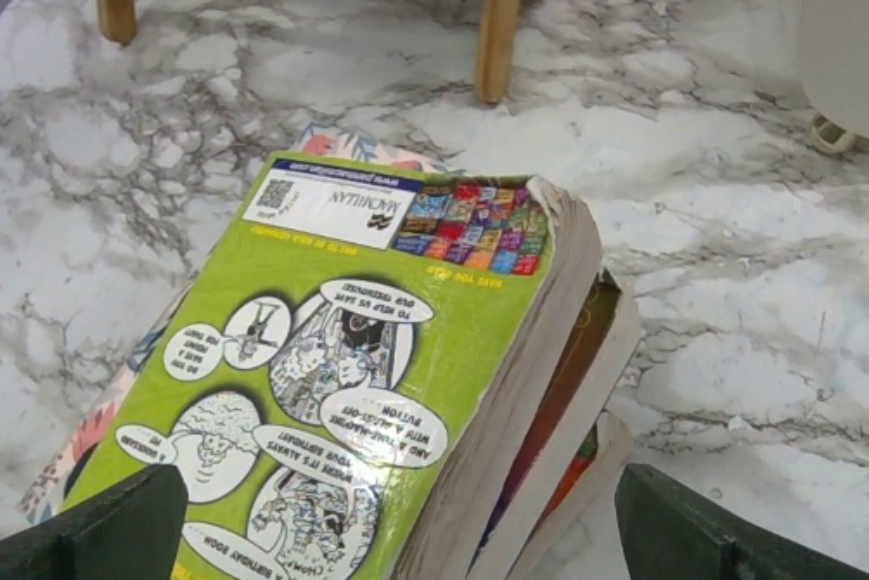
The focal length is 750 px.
After going 0.08 metres forward, am I still short of the lime green Treehouse book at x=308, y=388? Answer in JSON. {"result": false}
How far should you strafe to line up with the lime green Treehouse book, in m? No need to be exact. Answer in JSON. Use signs: + is right. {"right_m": -0.03}
